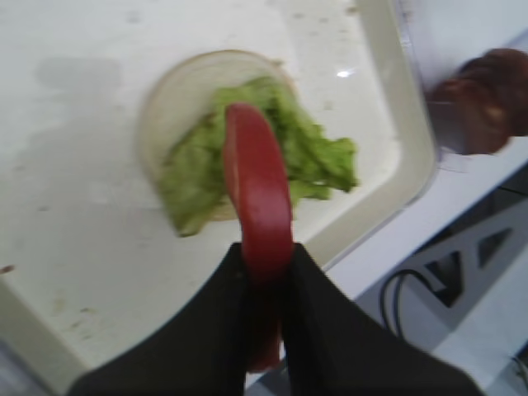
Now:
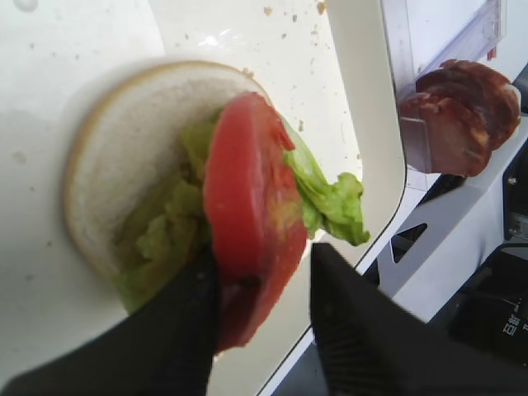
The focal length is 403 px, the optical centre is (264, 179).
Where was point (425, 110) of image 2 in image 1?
[449, 93]
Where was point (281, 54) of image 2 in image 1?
[308, 47]
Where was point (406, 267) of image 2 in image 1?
[494, 273]
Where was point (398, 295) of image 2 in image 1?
[486, 303]
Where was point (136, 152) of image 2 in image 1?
[185, 107]
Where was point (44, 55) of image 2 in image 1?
[137, 48]
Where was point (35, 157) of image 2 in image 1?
[130, 109]
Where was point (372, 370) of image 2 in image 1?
on the gripper
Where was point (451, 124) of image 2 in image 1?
[471, 104]
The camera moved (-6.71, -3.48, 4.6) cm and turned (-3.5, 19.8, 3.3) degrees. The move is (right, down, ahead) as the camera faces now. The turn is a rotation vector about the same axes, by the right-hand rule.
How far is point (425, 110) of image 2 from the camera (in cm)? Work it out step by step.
In image 1: (449, 93)
Lens distortion: small
With the camera's turn undone = (449, 93) rotated by (3.5, -19.8, -3.3) degrees = (294, 69)
Parallax in x = 294 - 425 = -131 px
Pixels from centre = 294 - 264 = 30 px
Depth = (focal length * move right - pixels from centre * move ahead) / parallax = (403 * (-6.71) - 30 * 4.6) / (-131) = (-2704.13 - 138) / (-131) = -2842.13 / (-131) = 21.7 cm
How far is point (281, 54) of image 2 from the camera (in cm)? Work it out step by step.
In image 1: (308, 47)
Lens distortion: small
With the camera's turn undone = (308, 47) rotated by (3.5, -19.8, -3.3) degrees = (157, 17)
Parallax in x = 157 - 281 = -124 px
Pixels from centre = 157 - 264 = -107 px
Depth = (focal length * move right - pixels from centre * move ahead) / parallax = (403 * (-6.71) - (-107) * 4.6) / (-124) = (-2704.13 - (-492.2)) / (-124) = -2211.93 / (-124) = 17.8 cm
